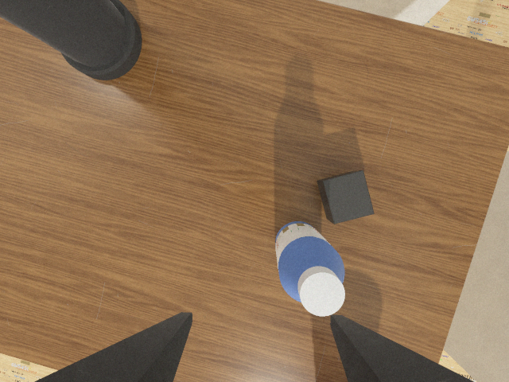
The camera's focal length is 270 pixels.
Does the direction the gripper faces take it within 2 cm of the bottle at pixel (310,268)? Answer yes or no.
no

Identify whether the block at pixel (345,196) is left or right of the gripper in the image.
right

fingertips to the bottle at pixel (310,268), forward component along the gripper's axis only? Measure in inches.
2.6 in

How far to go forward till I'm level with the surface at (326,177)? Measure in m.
0.196 m

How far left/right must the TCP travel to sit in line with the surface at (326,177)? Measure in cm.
right: 7.6 cm

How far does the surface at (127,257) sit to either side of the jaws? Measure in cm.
left: 16.3 cm

